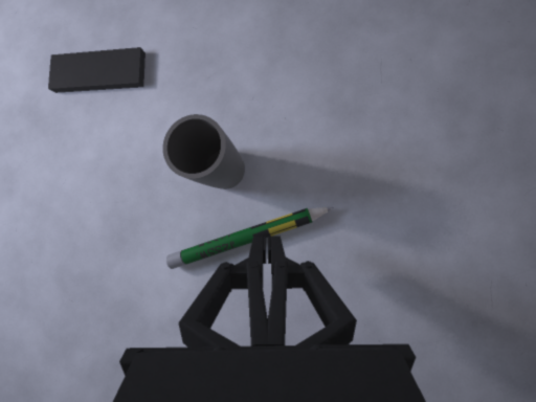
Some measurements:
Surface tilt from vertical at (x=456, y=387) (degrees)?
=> 90 deg.
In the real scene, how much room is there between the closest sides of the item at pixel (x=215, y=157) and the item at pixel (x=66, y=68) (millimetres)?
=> 95 millimeters.
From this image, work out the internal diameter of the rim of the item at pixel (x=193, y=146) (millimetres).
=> 34 millimeters.
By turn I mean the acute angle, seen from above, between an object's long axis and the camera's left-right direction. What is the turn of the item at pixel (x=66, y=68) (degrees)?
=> 0 deg.
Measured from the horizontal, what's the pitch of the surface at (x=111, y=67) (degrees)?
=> 0 deg.
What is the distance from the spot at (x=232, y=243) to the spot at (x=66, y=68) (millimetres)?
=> 231 millimeters.
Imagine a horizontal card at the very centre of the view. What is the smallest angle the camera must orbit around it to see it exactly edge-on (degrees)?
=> 81 deg.
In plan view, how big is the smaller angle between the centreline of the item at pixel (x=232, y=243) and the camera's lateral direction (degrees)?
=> 18 deg.
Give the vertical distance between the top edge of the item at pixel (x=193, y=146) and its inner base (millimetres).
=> 60 millimeters.
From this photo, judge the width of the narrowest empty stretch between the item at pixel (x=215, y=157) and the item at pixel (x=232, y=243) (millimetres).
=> 36 millimeters.
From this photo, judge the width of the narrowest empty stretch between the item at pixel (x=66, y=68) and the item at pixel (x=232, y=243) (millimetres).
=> 155 millimeters.
